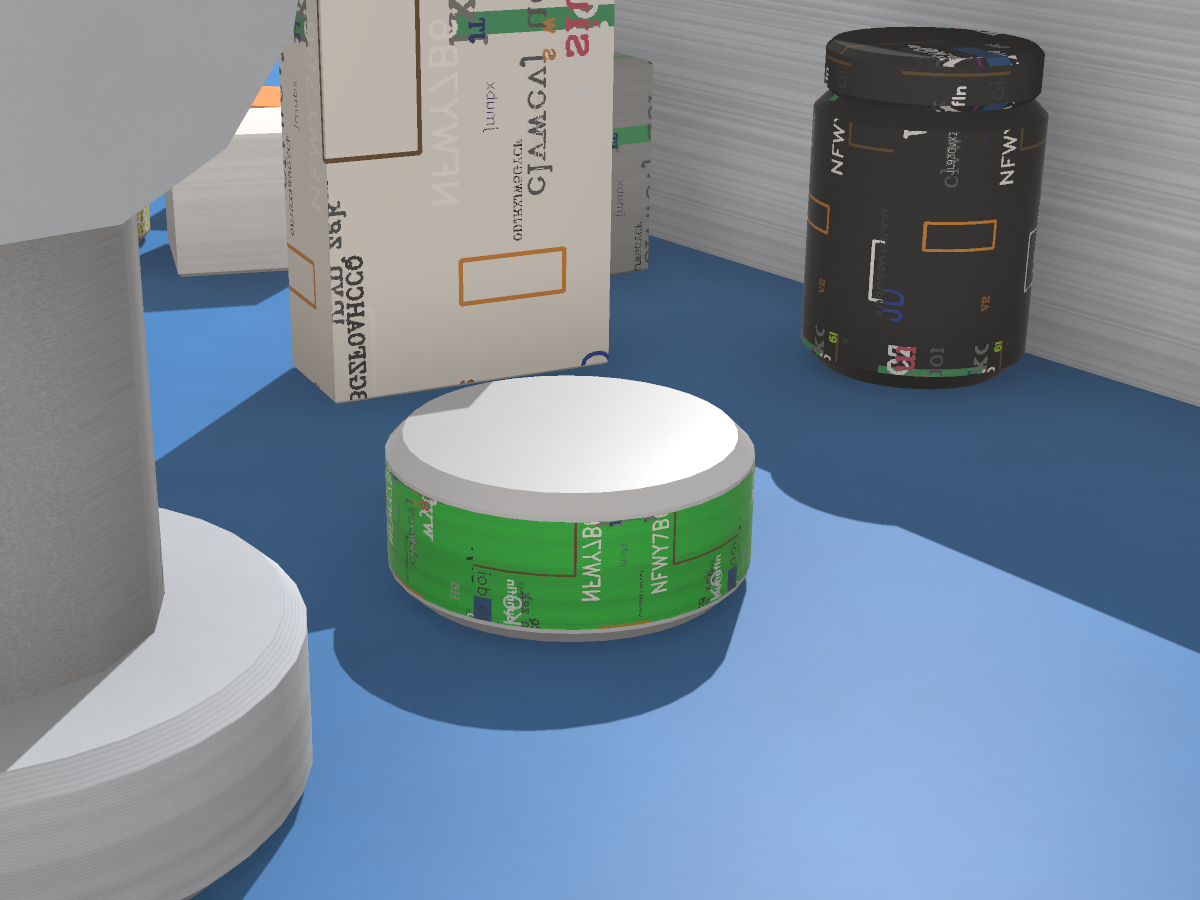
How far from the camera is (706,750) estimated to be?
368mm

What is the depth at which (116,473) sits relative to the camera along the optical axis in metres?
0.317

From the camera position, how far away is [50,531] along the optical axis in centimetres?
30.6

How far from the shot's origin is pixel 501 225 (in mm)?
556

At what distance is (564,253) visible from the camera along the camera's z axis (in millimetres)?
569

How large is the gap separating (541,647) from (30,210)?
17.2 centimetres

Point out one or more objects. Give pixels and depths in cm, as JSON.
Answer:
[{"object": "jar", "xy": [924, 205], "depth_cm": 54.5}]

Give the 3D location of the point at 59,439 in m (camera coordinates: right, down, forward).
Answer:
(-0.087, -0.002, 0.303)

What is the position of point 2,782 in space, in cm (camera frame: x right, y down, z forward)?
(-9.1, 5.1, 28.9)

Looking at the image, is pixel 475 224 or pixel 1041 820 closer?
pixel 1041 820

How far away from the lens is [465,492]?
1.322ft

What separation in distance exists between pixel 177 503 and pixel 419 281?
109mm

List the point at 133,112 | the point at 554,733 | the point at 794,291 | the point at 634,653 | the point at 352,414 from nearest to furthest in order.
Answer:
the point at 133,112, the point at 554,733, the point at 634,653, the point at 352,414, the point at 794,291

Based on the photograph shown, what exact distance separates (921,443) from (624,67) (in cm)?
20.2

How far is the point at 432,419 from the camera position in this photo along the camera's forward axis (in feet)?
1.440

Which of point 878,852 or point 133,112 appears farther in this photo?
point 878,852

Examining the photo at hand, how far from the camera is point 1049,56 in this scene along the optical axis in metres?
0.575

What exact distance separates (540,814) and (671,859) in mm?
27
